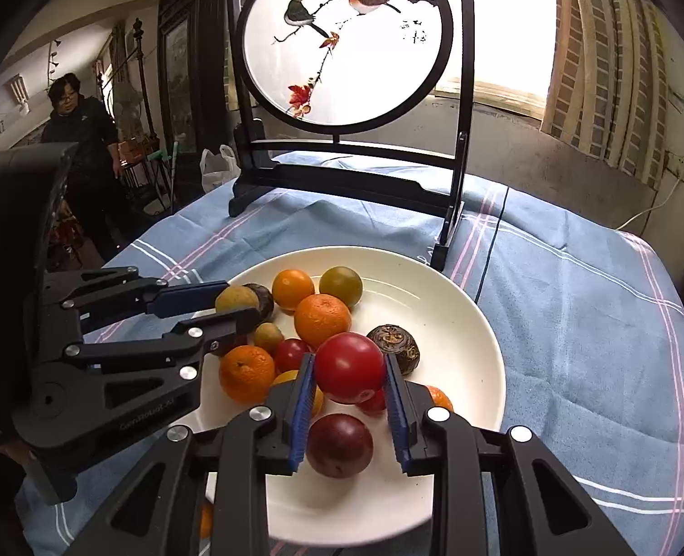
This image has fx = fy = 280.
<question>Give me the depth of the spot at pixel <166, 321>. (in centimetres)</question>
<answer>It's about 25.6 cm away.</answer>
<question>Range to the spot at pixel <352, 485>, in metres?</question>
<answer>Roughly 0.141 m.</answer>
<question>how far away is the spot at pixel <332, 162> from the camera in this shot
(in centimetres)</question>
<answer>55.2 cm, roughly.</answer>
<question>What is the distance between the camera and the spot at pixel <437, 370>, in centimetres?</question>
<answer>It's about 20.0 cm away.</answer>
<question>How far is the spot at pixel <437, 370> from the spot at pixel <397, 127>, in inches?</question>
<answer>Straight line: 39.4 in.</answer>
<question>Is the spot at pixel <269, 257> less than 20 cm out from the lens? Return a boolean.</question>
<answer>False</answer>
